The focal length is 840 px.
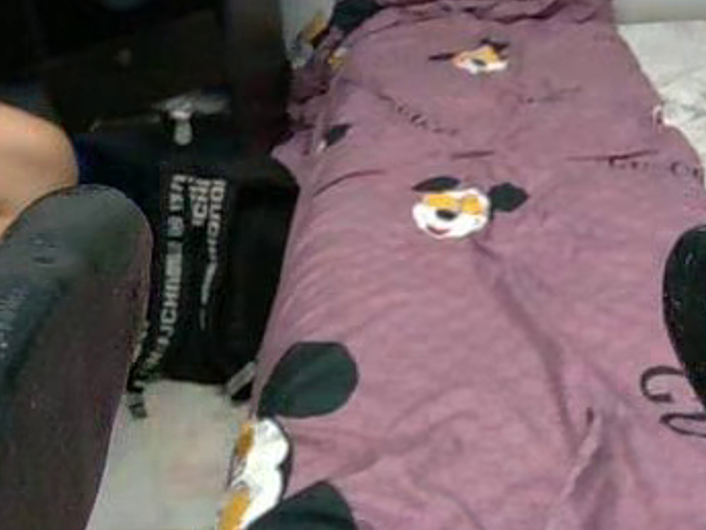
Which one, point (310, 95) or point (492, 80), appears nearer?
point (492, 80)

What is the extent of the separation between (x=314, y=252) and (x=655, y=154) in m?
0.401

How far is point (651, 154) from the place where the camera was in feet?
3.017

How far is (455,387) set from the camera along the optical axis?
621 millimetres

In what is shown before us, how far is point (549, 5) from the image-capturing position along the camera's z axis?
1.328 meters

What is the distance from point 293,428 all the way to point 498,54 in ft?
2.631

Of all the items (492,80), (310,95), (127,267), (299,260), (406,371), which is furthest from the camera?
(310,95)

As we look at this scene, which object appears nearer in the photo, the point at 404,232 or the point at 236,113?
the point at 404,232

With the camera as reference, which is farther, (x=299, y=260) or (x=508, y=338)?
(x=299, y=260)

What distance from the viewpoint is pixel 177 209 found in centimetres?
119.3

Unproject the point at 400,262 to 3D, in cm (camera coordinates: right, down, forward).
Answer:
(4.4, -0.2, 77.9)

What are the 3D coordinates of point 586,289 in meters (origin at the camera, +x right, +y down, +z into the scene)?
(0.196, 0.020, 0.706)

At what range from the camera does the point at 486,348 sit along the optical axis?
2.147 ft

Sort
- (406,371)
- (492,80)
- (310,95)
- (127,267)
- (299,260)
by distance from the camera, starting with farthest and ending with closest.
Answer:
(310,95)
(492,80)
(299,260)
(406,371)
(127,267)

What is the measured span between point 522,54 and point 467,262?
22.69 inches

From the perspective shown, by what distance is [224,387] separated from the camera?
126.7 cm

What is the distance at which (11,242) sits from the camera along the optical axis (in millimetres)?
81

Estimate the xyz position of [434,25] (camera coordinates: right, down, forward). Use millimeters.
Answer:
(133, -389, 1334)

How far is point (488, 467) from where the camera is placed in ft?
1.796

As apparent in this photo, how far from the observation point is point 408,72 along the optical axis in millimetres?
1198

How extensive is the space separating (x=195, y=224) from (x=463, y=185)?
0.448 metres

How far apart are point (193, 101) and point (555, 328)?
720mm

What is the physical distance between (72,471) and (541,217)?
0.774 meters
